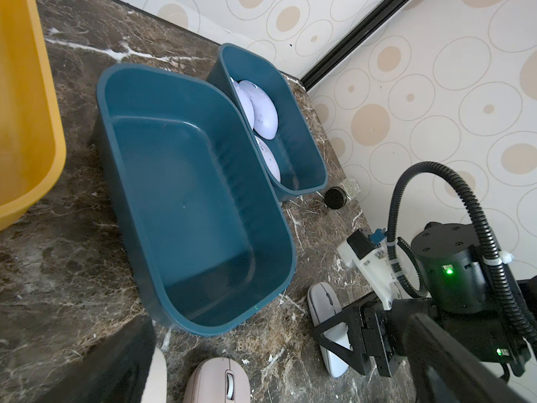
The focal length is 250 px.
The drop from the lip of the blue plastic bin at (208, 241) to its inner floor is 0.064 m.
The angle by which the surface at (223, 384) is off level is 23°.
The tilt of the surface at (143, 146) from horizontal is 0°.
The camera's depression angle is 39°.
